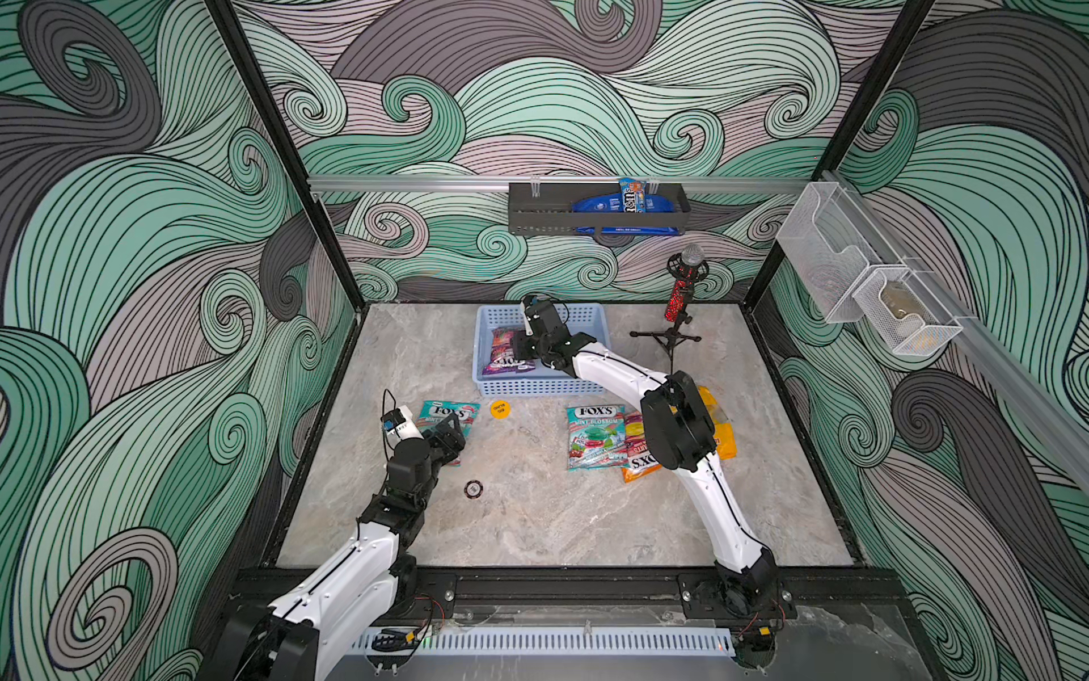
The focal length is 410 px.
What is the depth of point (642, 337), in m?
1.141
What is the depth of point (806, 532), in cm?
82.4
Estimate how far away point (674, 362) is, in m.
1.079
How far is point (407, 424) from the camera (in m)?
0.766
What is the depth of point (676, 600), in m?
0.748
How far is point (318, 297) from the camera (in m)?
1.065
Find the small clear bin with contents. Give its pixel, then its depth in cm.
(894, 301), 68.9 cm
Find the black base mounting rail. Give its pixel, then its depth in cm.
(859, 601), 74.8 cm
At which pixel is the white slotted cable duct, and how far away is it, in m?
(368, 642), 0.707 m
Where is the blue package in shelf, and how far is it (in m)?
(606, 202), 0.944 m
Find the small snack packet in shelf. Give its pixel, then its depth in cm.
(633, 190), 92.8 cm
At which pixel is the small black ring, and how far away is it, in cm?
(473, 489), 87.5 cm
